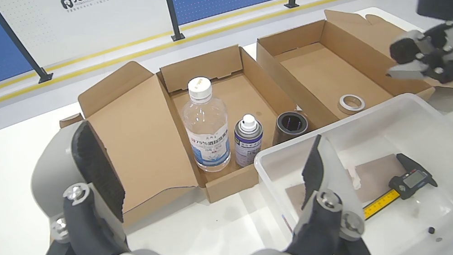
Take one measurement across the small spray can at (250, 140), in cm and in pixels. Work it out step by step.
Real span ~ 4.2 cm
Endpoints: (234, 140), (261, 140)
Apparent span = 261 - 234 = 27 px
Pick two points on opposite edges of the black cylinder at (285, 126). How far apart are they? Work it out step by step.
Real span ~ 5.7 cm
Endpoints: (274, 131), (306, 118)
Apparent span = sqrt((306 - 274)**2 + (131 - 118)**2) = 35 px
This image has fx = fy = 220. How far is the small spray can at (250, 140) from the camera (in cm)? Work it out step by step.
Distance from the camera = focal length * real span / apparent span = 220 * 4.2 / 27 = 34.2 cm
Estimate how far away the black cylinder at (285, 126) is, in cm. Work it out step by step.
Distance from the camera = focal length * real span / apparent span = 220 * 5.7 / 35 = 35.8 cm
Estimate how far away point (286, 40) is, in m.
0.582
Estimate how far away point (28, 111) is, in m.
1.897
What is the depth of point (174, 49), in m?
2.216
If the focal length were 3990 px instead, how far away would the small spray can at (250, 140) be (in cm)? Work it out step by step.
Distance from the camera = focal length * real span / apparent span = 3990 * 4.2 / 27 = 620.7 cm
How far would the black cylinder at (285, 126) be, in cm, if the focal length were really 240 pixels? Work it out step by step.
Distance from the camera = focal length * real span / apparent span = 240 * 5.7 / 35 = 39.1 cm
